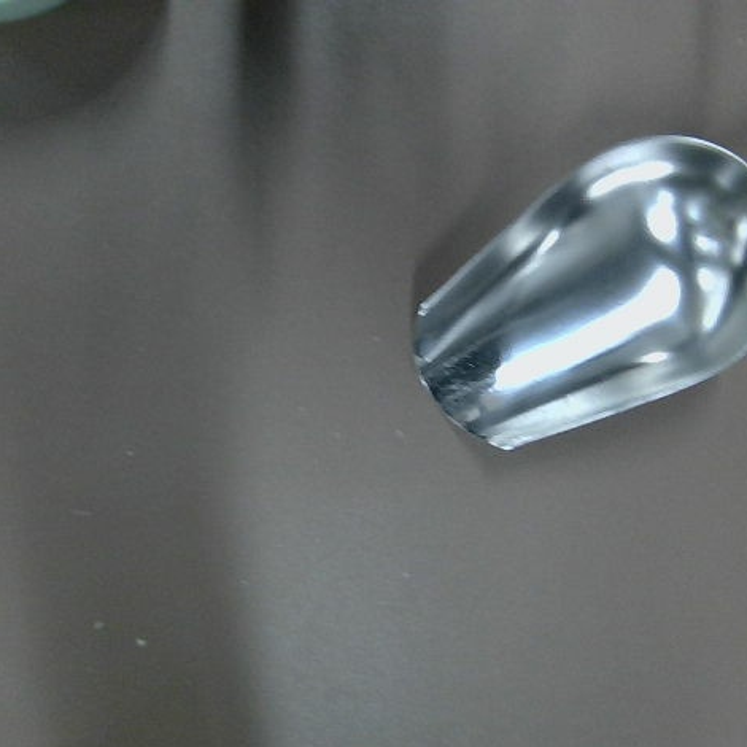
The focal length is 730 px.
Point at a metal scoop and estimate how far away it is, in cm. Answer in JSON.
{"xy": [636, 282], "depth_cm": 29.6}
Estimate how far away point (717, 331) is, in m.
0.292
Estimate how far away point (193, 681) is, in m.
0.321
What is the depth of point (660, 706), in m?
0.336
